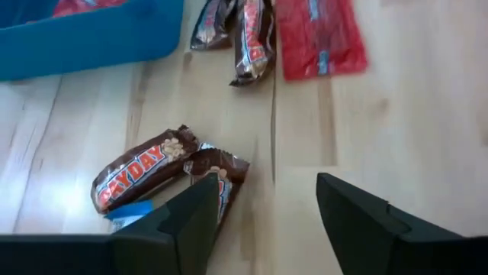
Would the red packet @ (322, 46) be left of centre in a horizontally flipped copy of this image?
yes
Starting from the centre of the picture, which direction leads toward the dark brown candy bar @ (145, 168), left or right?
left
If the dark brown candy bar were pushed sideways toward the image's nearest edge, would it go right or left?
left
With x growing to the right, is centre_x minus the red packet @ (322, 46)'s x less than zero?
yes
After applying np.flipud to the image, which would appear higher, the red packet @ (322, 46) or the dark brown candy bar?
the dark brown candy bar
